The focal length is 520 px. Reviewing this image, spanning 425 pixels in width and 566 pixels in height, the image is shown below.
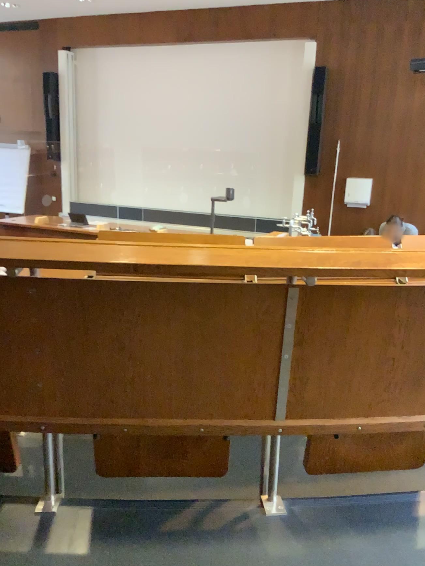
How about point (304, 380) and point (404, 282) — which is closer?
point (404, 282)

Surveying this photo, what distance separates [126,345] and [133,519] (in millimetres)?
502

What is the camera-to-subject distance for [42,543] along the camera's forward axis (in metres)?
1.36

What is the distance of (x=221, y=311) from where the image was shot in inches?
53.4

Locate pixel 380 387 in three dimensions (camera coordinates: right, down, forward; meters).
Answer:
(0.48, 0.30, 1.49)

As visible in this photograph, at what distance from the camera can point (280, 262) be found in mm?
1201

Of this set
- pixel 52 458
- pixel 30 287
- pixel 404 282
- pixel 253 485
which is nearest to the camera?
pixel 404 282

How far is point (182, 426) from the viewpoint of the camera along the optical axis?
1.45 meters

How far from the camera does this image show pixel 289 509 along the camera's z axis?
1.52m

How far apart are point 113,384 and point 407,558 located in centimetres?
89

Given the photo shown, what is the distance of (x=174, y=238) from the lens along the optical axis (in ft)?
4.15

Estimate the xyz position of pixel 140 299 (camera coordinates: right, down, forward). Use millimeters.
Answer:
(-183, 42, 1335)

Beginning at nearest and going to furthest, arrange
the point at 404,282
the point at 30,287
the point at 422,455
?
the point at 404,282 → the point at 30,287 → the point at 422,455

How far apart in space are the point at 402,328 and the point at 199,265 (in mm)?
626

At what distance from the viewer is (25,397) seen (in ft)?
4.69

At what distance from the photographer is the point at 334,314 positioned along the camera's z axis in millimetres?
1381

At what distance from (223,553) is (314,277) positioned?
75 cm

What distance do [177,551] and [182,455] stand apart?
31 centimetres

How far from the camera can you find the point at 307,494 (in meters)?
1.71

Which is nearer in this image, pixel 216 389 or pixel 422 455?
pixel 216 389

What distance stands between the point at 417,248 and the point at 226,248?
1.61 ft

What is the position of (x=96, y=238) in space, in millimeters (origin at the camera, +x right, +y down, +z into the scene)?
(-266, -103, 1201)

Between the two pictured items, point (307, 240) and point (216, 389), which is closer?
point (307, 240)
